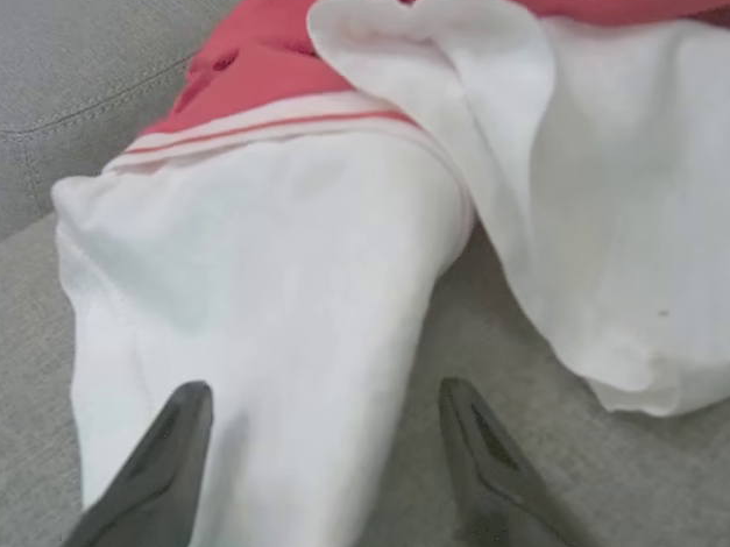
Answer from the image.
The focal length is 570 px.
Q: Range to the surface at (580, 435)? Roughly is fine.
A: The camera is 11 cm from the surface at (580, 435).
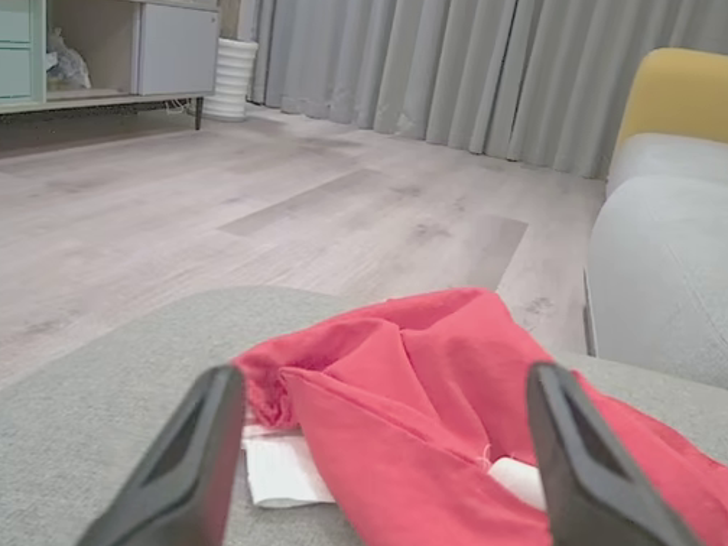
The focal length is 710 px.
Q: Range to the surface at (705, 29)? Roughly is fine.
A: The camera is 334 cm from the surface at (705, 29).
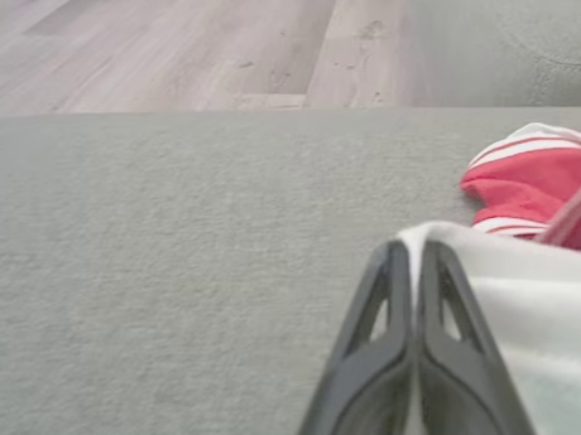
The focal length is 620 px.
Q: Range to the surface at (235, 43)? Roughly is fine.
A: The camera is 147 cm from the surface at (235, 43).
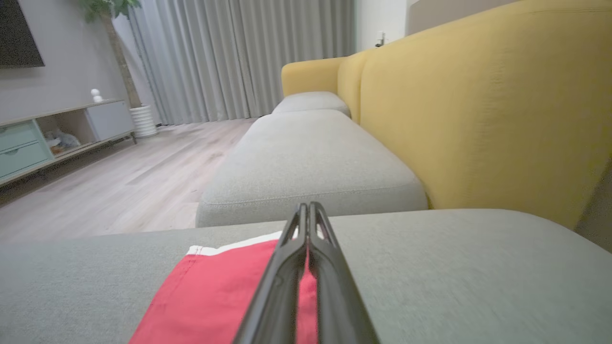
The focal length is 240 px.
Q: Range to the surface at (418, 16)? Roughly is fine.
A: The camera is 128 cm from the surface at (418, 16).
